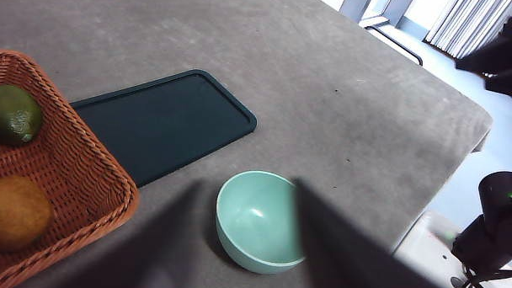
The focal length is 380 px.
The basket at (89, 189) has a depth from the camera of forty-one centimetres.
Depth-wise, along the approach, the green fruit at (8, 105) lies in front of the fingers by twenty-nine centimetres.
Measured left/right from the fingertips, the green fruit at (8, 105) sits twenty-seven centimetres left.
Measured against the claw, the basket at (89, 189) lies left.
